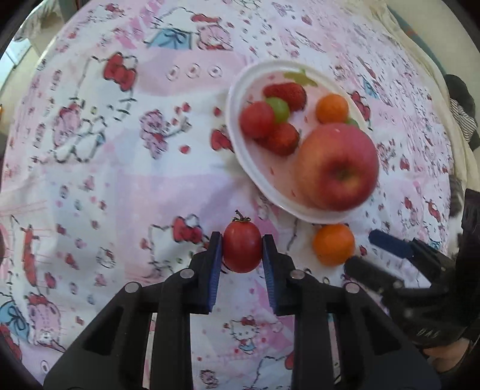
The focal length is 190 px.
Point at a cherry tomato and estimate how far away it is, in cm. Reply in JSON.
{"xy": [241, 251], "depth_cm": 11.4}
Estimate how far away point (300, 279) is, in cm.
7.4
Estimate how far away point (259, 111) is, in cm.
14.9
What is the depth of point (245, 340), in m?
0.119
